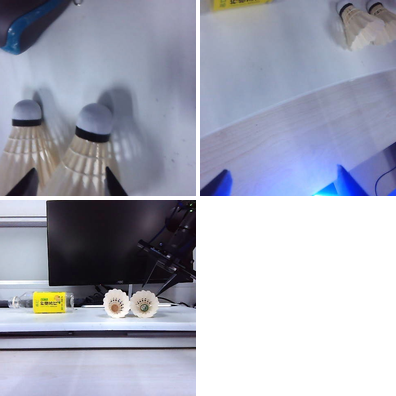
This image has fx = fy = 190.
Q1. Relative to my fingertips, how far to the side is the blue-black mouse located at [18, 20]?
A1. left: 0.04 m

Q2. camera view, up or down, to get the fingers pointed at the blue-black mouse located at [18, 20]
A2. up

Q3. How far to go forward till I'm level with the blue-black mouse located at [18, 20]?
A3. 0.08 m

